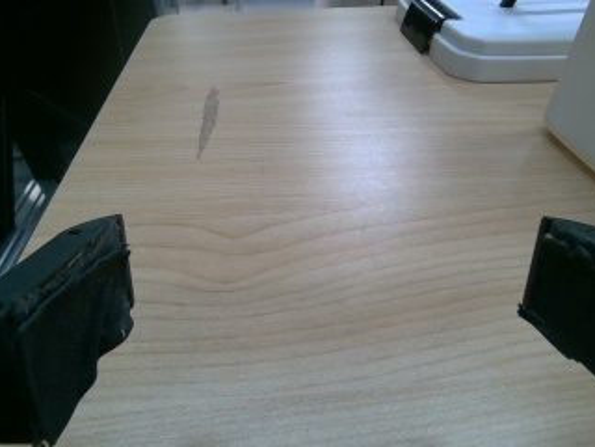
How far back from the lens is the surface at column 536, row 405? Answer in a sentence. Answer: The surface at column 536, row 405 appears at a camera distance of 5.3 in.
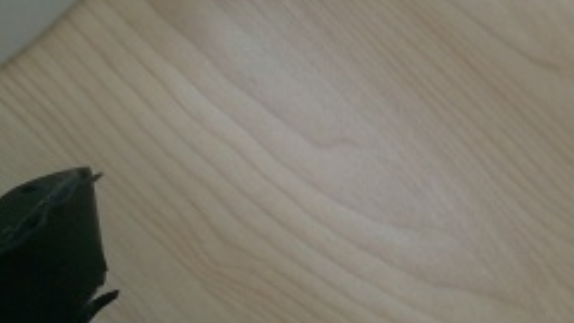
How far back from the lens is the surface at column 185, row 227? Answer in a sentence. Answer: The surface at column 185, row 227 appears at a camera distance of 7.9 in.
